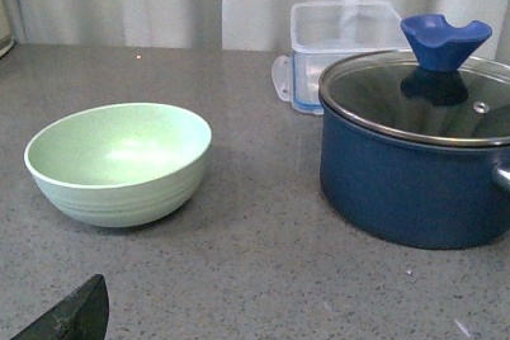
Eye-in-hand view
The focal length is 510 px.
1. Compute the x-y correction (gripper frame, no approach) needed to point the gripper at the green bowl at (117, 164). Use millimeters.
left by 130 millimeters, then down by 130 millimeters
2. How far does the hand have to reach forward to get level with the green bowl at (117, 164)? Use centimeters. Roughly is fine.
29 centimeters
